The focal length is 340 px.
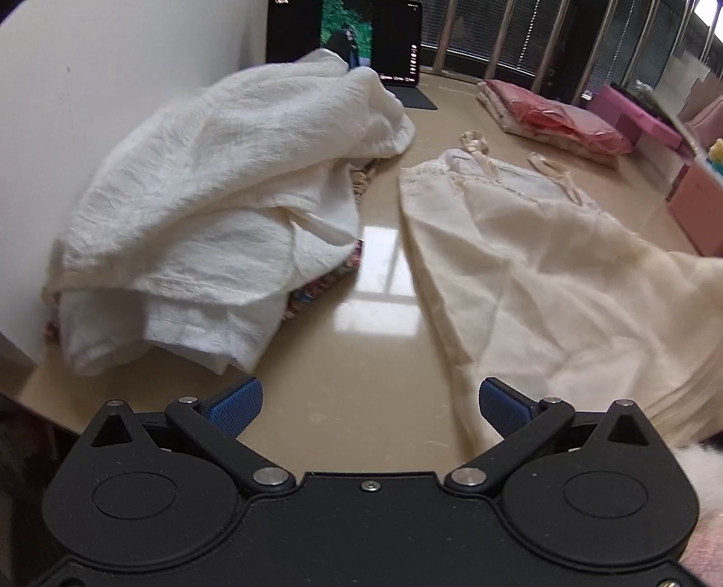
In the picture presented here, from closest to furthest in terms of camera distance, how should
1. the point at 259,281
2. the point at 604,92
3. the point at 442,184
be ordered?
the point at 259,281
the point at 442,184
the point at 604,92

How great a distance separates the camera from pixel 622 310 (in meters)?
0.26

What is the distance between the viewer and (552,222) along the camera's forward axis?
11.61 inches

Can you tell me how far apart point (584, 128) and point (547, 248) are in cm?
38.4

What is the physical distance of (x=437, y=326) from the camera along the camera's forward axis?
230 mm

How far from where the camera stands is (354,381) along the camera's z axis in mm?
198

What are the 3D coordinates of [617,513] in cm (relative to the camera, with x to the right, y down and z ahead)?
(4.4, 3.9, 3.8)

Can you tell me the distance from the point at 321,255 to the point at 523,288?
0.17 metres

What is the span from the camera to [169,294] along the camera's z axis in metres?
0.16

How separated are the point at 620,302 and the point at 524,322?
13.8 cm

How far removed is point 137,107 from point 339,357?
0.31m

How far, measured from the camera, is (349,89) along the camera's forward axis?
0.809 ft

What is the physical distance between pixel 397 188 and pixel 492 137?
257 mm

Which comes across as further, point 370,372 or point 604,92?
point 604,92

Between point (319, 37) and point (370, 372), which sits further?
point (319, 37)

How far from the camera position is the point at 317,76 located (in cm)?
26.7

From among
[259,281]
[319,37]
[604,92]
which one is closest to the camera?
[259,281]

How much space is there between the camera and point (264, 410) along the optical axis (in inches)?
7.11

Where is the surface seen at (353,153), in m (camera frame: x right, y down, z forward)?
(-0.015, -0.140, 0.310)

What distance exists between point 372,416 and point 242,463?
132mm

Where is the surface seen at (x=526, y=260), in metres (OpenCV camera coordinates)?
(0.146, -0.033, 0.286)

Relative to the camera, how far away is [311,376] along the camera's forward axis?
0.647 ft

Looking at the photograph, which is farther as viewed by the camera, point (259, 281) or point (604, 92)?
point (604, 92)
